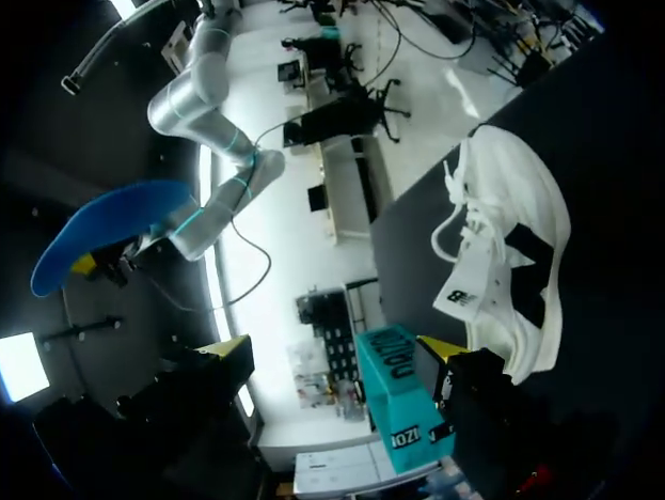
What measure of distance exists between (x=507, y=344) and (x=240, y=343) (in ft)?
0.73

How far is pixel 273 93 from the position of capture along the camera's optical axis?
3330 millimetres

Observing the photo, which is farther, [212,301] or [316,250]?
[316,250]

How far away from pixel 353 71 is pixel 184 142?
9.806ft

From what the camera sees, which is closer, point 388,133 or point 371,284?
point 388,133

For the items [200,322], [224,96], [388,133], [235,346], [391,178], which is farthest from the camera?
[200,322]

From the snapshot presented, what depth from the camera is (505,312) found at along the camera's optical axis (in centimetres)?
14.0

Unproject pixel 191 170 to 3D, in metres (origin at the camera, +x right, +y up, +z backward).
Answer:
(-2.055, 1.173, -2.684)

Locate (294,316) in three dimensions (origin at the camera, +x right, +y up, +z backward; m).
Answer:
(-0.554, -0.957, -3.116)

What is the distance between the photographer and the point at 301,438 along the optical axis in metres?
2.62

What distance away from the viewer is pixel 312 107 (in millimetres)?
2789

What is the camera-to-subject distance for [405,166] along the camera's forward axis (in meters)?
2.02

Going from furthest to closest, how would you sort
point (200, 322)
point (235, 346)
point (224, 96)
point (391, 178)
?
point (200, 322), point (391, 178), point (224, 96), point (235, 346)

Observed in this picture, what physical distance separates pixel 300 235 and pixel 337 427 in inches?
123.73

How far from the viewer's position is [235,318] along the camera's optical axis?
3102 millimetres

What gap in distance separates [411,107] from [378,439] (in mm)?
4169

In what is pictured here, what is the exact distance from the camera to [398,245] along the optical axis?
2.093ft

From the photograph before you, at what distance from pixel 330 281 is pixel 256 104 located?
3374mm

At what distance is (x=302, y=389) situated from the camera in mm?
3085

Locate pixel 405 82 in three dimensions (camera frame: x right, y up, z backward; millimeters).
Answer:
(637, 1491, -1525)

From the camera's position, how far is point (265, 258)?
10.353 ft

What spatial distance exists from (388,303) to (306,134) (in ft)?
5.15
